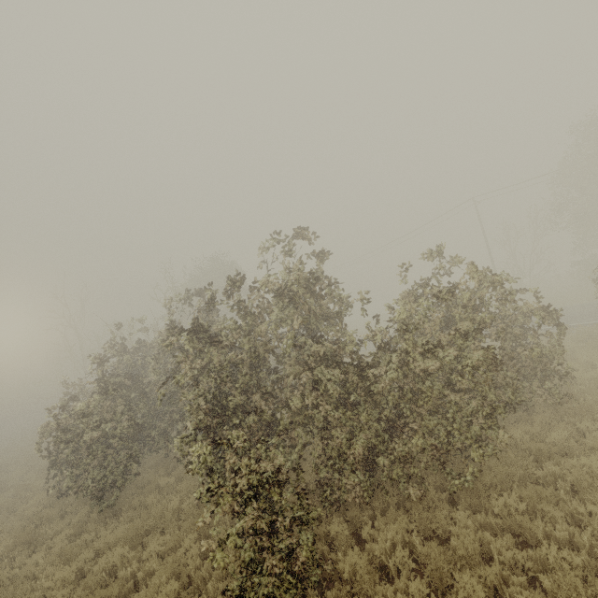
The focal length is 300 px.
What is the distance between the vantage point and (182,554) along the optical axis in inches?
293

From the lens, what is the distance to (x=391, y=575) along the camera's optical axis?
5633 mm

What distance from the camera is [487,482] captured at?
6738 millimetres

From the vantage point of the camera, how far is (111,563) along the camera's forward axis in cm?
741

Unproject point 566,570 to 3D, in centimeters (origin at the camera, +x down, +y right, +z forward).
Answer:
(422, 416, 465)

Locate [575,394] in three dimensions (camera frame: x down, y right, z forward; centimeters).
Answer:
(299, 863, 934)

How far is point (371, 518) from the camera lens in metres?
7.11

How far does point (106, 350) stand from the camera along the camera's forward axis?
47.5ft

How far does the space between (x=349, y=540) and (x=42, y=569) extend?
8.77 metres

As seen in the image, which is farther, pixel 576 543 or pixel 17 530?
pixel 17 530

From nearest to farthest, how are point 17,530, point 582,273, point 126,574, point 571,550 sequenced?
1. point 571,550
2. point 126,574
3. point 17,530
4. point 582,273

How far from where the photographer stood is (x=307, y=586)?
5199 millimetres

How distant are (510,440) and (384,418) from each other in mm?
3759

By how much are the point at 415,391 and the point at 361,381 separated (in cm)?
155

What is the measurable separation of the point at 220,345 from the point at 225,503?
165 inches

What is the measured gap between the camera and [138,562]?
7.82m

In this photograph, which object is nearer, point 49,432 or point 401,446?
point 401,446

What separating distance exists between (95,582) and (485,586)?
8.55 meters

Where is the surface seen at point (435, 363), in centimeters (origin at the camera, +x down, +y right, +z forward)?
(135, 288, 630)

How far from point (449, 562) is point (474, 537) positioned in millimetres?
661

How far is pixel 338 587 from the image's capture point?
5500 millimetres

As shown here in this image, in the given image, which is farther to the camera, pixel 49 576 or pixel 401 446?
pixel 49 576

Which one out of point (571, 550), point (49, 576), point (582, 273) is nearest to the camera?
point (571, 550)
